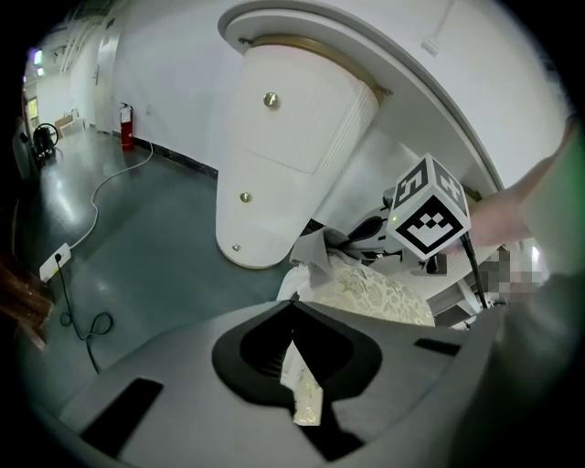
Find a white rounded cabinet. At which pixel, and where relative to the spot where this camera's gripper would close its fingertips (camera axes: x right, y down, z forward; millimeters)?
(284, 156), offset (-22, -220, 168)

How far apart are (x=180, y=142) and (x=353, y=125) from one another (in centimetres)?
128.3

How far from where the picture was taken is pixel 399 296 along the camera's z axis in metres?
0.222

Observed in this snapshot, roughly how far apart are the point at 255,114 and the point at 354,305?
0.379 metres

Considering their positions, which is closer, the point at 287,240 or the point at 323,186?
the point at 323,186

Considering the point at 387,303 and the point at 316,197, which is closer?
the point at 387,303

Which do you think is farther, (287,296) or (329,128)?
(287,296)

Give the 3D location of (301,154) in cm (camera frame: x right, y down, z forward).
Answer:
(2.2, -17.1, 27.6)

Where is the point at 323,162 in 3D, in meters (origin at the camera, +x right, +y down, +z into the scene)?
(0.076, -0.170, 0.304)

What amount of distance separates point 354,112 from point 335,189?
584 mm

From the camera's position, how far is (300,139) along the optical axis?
9.85 inches

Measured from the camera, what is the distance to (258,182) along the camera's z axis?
325 mm

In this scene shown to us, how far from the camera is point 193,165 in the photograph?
924mm

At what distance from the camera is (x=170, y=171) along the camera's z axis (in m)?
0.846

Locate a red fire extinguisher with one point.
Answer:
(126,140)

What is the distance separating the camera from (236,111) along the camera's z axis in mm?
234

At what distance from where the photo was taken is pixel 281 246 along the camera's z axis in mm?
555

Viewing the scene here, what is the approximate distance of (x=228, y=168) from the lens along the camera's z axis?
1.083 ft

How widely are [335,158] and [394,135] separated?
54.7 cm
